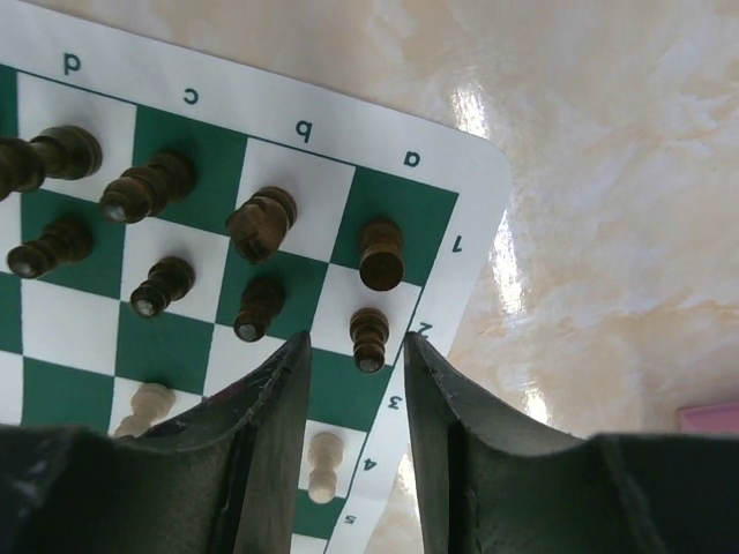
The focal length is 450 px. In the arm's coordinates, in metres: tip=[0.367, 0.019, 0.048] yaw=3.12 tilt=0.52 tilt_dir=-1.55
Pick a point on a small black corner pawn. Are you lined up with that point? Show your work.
Small black corner pawn: pixel (370, 338)
Going straight down, the gripper lands at: (360, 315)
Gap right in the image ≈ 0.004 m
Gap up in the image ≈ -0.004 m
Image right, in the arm's axes = (cos(yaw), sin(yaw)) = (cos(3.12), sin(3.12)) = (-1.000, 0.022)
Image up, in the arm's axes = (-sin(yaw), cos(yaw)) = (-0.022, -1.000)
Move = gap right × image right + gap up × image up = 0.004 × (-1.000, 0.022) + (-0.004) × (-0.022, -1.000) = (-0.004, 0.004) m
Goal = tip + move = (0.367, 0.019) + (-0.004, 0.004) = (0.363, 0.023) m
Distance to move = √((-0.004)² + 0.004²) = 0.006 m
Lined up (within 0.02 m)? 0.006 < 0.02, so yes
